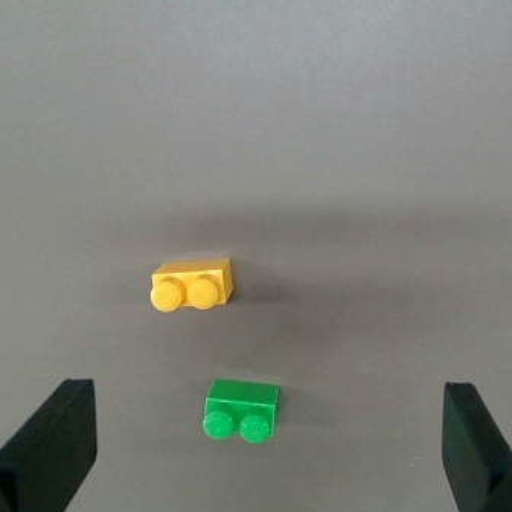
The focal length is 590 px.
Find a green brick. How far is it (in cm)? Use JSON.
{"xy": [238, 406], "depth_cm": 52.4}
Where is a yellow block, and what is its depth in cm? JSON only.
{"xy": [201, 284], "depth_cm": 49.6}
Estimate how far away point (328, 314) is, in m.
0.55
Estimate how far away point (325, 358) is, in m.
0.56
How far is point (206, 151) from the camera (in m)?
0.53
